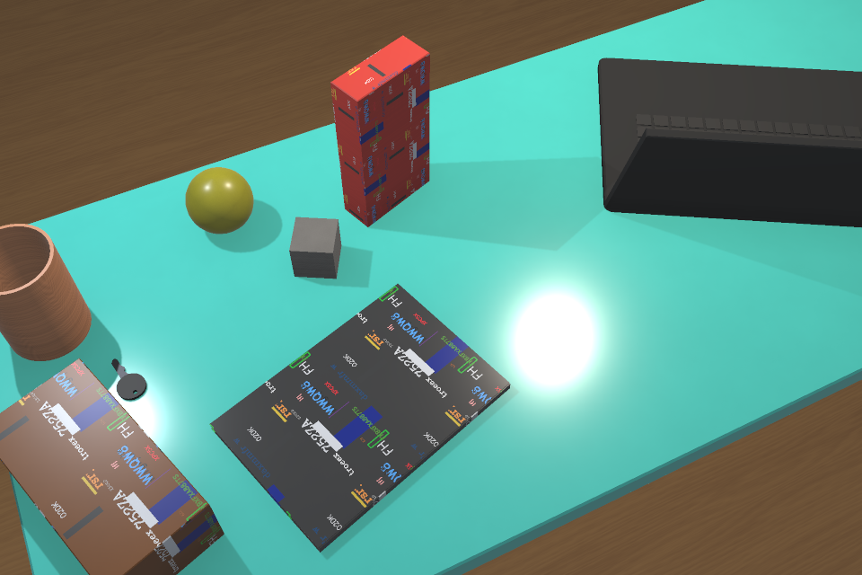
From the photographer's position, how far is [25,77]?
2256 mm

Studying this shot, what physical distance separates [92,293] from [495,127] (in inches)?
18.20

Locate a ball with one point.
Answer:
(219, 200)

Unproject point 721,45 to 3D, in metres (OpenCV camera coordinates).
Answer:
(0.352, -0.293, 1.094)

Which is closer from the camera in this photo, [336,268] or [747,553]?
[336,268]

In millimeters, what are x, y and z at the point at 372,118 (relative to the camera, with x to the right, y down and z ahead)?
(-53, -153, 816)

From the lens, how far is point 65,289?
0.797 meters

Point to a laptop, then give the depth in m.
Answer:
(731, 159), 0.764 m

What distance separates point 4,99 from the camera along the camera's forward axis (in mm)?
2211

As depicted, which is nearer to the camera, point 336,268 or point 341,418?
point 341,418

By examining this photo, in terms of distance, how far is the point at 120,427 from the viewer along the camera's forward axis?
28.52 inches

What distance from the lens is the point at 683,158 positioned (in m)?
0.771

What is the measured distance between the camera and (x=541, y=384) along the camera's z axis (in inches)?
32.35

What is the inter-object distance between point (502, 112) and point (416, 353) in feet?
1.110

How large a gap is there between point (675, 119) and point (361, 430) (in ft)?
1.653

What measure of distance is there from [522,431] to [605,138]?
14.32 inches

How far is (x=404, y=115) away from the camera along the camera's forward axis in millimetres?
853

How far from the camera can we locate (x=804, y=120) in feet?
3.289

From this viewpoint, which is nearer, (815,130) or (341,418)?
(341,418)
